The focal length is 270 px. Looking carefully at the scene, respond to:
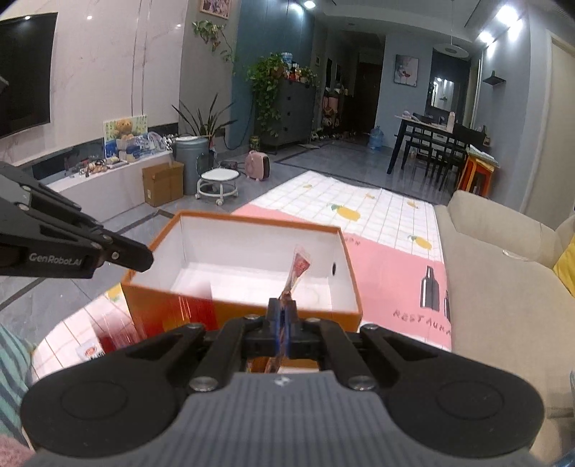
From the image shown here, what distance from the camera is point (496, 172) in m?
2.098

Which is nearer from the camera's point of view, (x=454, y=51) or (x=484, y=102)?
(x=454, y=51)

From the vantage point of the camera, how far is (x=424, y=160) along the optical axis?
411.5 cm

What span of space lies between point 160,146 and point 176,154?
20.1cm

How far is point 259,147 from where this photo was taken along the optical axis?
3.169 meters

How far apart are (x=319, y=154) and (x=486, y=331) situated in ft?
11.165

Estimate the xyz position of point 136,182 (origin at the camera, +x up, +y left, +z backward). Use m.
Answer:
(0.405, 0.983, -1.584)

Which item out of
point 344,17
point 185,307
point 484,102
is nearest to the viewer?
point 185,307

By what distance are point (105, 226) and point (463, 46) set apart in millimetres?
5403

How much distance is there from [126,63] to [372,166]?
303.2 centimetres

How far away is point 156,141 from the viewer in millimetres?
1769

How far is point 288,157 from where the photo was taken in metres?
3.183

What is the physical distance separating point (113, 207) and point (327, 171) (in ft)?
6.979

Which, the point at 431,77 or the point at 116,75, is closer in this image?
the point at 116,75

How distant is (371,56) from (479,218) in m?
5.549

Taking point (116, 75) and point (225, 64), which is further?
point (225, 64)

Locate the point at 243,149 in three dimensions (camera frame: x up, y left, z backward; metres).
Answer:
(1.120, 0.473, -3.067)

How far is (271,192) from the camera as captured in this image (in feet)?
2.948

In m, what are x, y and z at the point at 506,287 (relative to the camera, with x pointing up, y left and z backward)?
(-0.117, -0.590, -0.523)

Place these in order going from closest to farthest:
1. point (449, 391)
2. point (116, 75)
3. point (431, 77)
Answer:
point (449, 391)
point (116, 75)
point (431, 77)

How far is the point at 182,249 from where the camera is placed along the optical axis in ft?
1.635

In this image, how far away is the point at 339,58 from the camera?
455.5 cm

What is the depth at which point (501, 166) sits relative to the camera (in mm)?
2011
